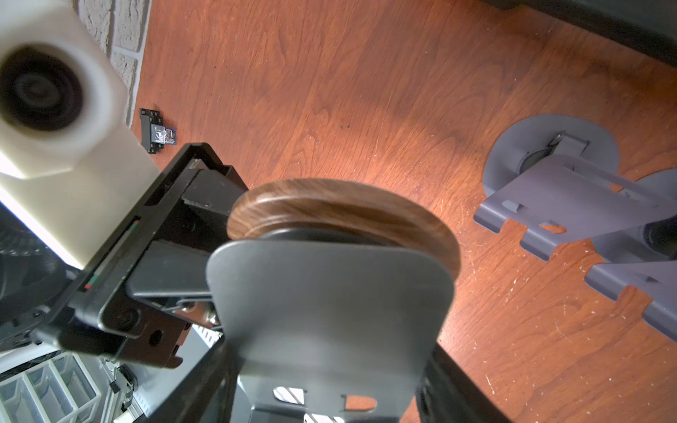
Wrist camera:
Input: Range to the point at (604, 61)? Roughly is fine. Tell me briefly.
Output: It's roughly 17 centimetres from the lens.
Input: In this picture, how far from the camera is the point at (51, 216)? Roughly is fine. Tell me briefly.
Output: Maybe 8 centimetres.
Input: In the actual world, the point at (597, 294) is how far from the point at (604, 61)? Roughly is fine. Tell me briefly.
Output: approx 17 centimetres
